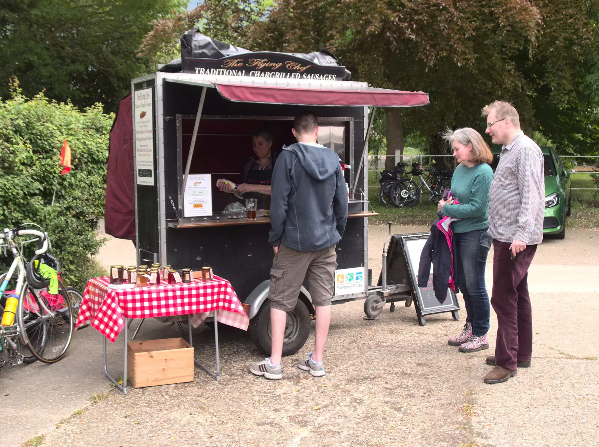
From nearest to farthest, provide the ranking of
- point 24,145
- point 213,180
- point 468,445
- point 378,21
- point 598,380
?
point 468,445 < point 598,380 < point 24,145 < point 213,180 < point 378,21

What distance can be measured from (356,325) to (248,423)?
251cm

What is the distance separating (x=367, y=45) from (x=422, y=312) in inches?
418

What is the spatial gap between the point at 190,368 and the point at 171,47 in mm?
15684

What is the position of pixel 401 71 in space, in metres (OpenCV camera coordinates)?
(2.67, -3.98, 17.45)

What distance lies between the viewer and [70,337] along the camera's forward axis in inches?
217

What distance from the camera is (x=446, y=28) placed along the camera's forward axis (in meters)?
13.6

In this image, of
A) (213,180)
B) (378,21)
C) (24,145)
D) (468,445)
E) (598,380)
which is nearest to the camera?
(468,445)

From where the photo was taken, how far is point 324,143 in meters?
6.08

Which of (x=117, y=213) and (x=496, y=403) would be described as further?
(x=117, y=213)

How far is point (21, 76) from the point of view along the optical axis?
20.9 m

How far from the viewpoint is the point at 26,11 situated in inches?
838

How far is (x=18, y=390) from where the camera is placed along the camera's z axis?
15.5 ft

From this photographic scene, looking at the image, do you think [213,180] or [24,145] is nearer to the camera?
[24,145]

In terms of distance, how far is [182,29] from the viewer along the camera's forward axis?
1700cm

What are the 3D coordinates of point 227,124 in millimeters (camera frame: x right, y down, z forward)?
(-785, -1082, 7258)

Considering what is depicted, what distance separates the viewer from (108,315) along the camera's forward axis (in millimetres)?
4547

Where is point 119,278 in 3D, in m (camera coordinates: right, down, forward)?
(-1.29, 0.39, 4.79)

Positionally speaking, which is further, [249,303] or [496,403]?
[249,303]

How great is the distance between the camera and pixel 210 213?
17.8 feet

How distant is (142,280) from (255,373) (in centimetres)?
111

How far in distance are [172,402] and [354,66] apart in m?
13.3

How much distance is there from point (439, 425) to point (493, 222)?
1.51 meters
